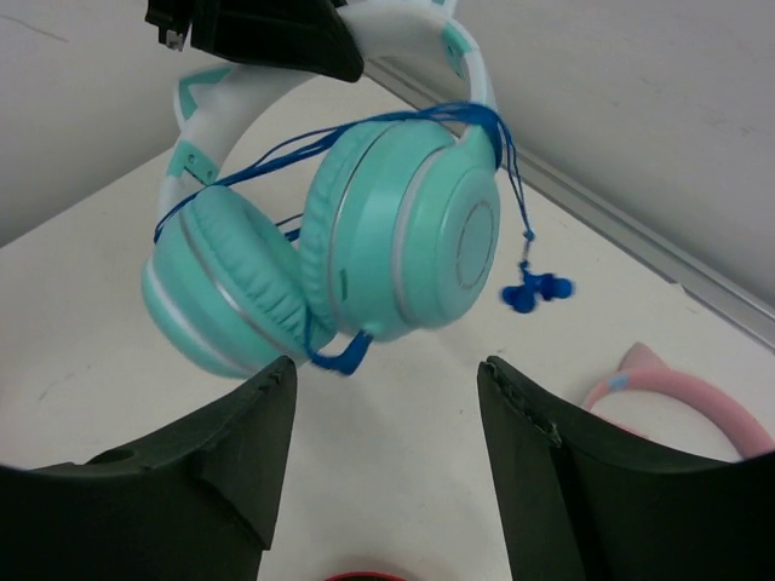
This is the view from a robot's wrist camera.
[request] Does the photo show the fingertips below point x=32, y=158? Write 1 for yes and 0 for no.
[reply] 1
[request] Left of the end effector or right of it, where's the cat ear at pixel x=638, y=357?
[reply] right
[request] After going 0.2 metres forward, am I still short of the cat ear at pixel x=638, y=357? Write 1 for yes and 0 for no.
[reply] 0
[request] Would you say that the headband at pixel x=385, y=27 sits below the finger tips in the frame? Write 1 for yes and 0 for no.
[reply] 0
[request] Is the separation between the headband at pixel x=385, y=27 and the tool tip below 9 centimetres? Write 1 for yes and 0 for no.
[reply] 0
